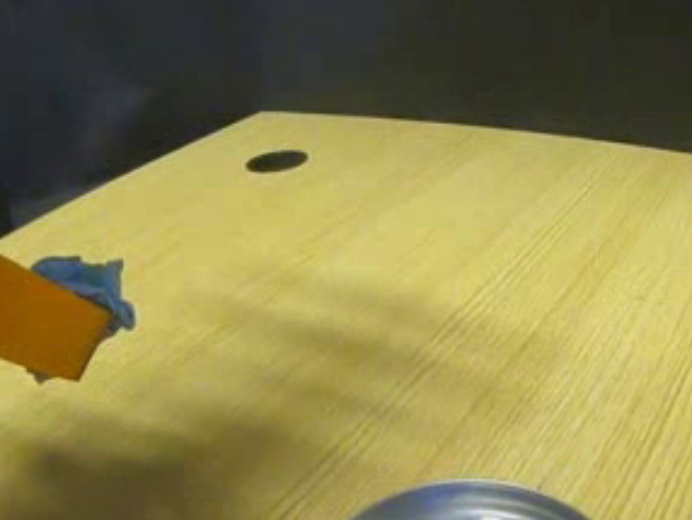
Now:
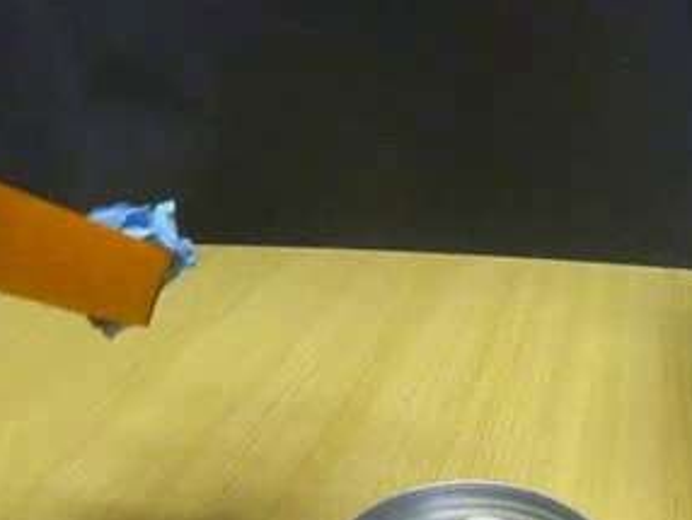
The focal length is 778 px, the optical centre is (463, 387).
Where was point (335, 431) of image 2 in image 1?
[541, 339]
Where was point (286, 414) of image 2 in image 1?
[497, 307]
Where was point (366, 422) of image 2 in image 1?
[581, 331]
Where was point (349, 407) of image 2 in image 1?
[572, 306]
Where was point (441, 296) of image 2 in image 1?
[675, 200]
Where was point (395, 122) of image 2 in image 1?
[638, 5]
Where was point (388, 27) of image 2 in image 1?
out of view
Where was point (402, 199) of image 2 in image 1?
[637, 92]
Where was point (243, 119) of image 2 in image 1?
out of view
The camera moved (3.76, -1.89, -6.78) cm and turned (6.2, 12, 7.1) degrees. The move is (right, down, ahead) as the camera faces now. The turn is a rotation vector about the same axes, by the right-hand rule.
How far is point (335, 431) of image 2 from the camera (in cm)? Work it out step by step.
Same point in image 1: (541, 339)
Lens distortion: too large to triangulate
Depth by eye ≈ 44.3 cm
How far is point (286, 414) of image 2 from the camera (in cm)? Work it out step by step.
Same point in image 1: (497, 307)
Lens distortion: too large to triangulate
Depth by eye ≈ 46.1 cm
